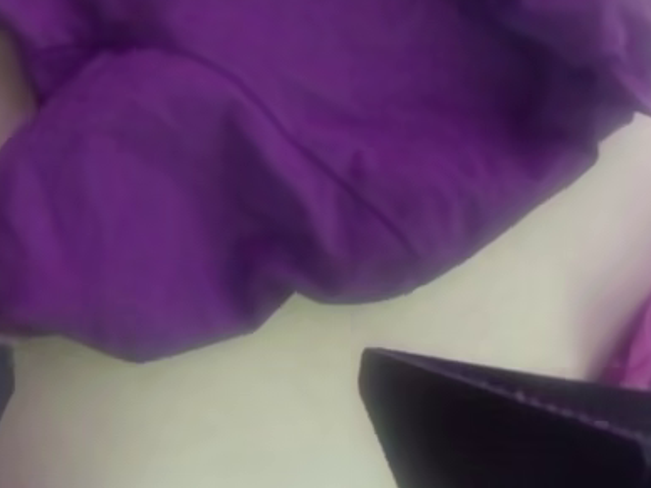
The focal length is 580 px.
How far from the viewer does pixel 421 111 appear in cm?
22.1

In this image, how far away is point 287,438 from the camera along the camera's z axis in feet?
0.723

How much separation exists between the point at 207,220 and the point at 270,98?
1.86 inches

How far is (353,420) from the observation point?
0.227 m

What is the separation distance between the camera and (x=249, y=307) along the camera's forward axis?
199mm

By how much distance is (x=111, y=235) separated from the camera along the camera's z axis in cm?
16.9

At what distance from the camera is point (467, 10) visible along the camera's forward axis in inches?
8.95

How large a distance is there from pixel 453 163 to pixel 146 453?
16.1 cm

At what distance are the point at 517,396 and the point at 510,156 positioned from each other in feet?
0.549

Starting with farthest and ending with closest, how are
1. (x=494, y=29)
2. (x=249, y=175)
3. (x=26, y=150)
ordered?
(x=494, y=29) > (x=249, y=175) > (x=26, y=150)

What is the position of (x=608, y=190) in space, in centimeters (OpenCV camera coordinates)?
(14.2, -2.4, 26.1)

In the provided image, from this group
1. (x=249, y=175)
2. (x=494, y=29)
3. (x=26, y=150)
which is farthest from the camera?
(x=494, y=29)

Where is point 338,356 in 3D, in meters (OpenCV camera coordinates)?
(0.006, 0.044, 0.226)

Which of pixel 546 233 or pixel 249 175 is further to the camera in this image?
pixel 546 233

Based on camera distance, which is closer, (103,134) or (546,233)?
(103,134)

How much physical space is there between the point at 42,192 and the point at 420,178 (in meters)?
0.127

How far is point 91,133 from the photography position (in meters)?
0.165

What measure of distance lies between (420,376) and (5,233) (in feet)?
0.420

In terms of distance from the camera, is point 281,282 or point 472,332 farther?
point 472,332

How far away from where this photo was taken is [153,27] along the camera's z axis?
0.183 meters

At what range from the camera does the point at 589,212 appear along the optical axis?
257mm

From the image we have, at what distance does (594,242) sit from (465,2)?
0.125 meters

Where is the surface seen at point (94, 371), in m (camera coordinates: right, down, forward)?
(-0.086, 0.050, 0.203)
